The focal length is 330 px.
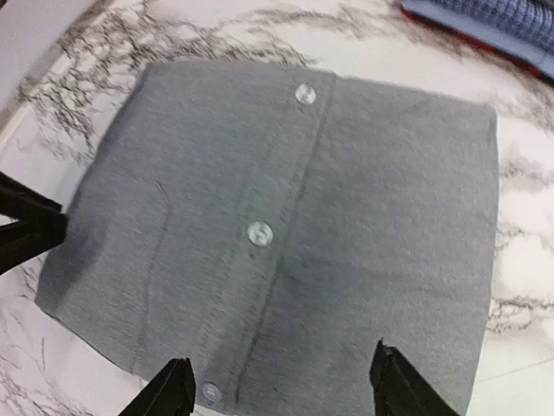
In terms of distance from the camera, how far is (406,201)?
180 mm

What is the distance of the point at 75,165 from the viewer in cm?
23.5

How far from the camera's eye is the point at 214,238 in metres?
0.178

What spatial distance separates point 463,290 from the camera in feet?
0.567

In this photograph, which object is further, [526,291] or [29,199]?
[526,291]

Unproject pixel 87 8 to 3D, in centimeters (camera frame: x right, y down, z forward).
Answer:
(-20.6, -21.9, 26.9)

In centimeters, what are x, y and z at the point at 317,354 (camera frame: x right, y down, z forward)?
(2.1, 7.7, 15.9)

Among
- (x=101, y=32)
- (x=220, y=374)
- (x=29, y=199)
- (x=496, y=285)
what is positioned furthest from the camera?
(x=101, y=32)

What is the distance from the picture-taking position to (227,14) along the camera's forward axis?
260mm

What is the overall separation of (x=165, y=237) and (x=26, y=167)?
7.54 inches

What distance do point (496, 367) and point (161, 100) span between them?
11.54 inches

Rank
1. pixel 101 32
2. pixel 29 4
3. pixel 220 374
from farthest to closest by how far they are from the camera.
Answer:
pixel 101 32, pixel 29 4, pixel 220 374

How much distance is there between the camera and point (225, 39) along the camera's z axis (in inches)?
9.88

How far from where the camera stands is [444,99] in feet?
0.655

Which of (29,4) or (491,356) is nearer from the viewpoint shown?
(491,356)

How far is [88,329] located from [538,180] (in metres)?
0.330

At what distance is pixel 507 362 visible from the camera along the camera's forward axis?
0.531ft

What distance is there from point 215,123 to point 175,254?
8.4 cm

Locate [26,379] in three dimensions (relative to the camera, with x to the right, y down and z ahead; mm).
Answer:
(-209, 143, 190)

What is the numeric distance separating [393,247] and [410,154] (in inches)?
2.33

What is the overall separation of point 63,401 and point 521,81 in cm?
45.8

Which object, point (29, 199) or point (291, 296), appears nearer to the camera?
point (29, 199)

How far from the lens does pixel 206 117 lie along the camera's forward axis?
0.201 metres
